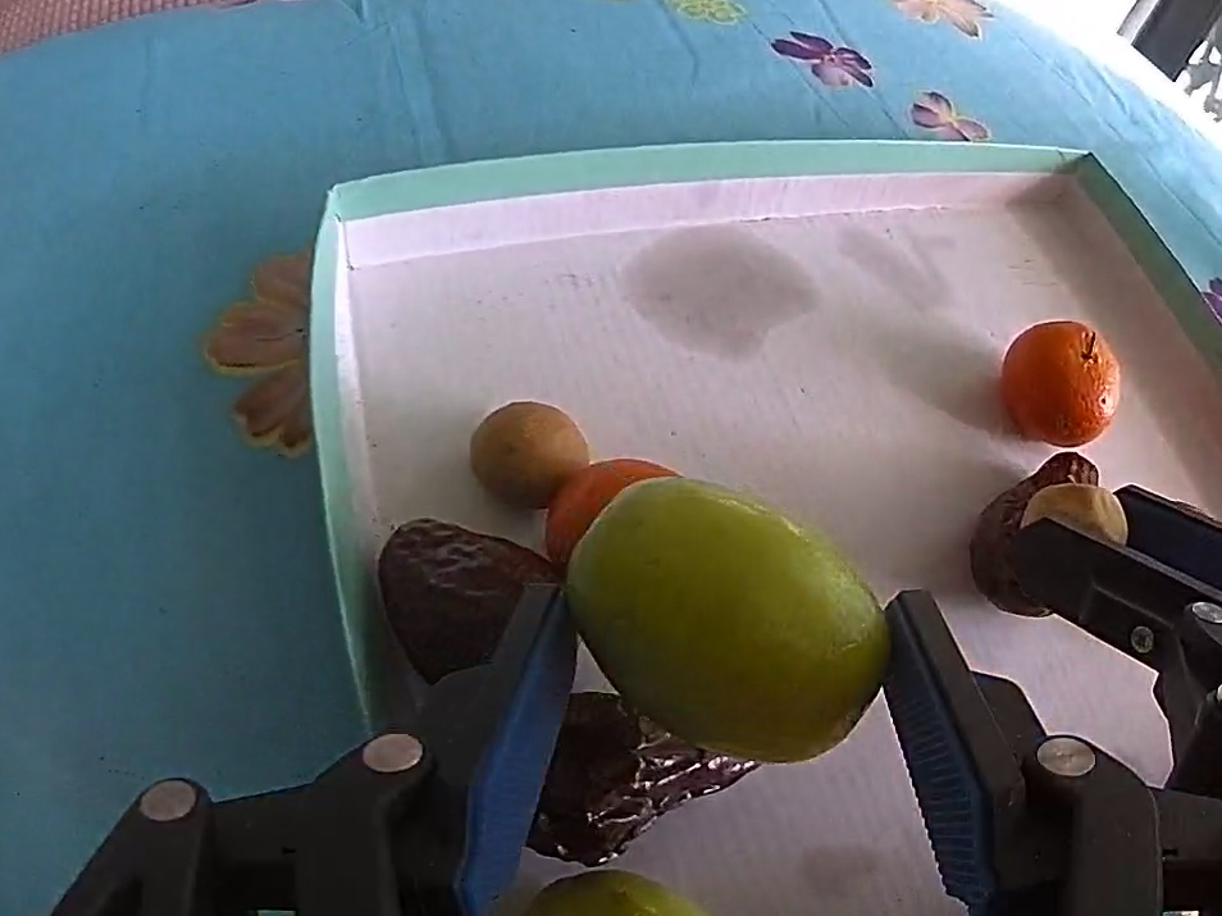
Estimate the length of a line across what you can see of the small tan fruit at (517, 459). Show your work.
Real span: about 2.4 cm
Edge pixels: (487, 490), (564, 413)
Span in the image = sqrt((564 - 487)^2 + (490 - 413)^2) = 109 px
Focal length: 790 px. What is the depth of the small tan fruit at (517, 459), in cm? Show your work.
Distance = focal length * real span / span in the image = 790 * 2.4 / 109 = 17.4 cm
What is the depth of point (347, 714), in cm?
14.4
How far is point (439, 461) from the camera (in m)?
0.18
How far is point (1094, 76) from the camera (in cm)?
41.4
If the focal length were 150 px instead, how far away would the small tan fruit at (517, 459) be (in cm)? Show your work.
Distance = focal length * real span / span in the image = 150 * 2.4 / 109 = 3.3 cm
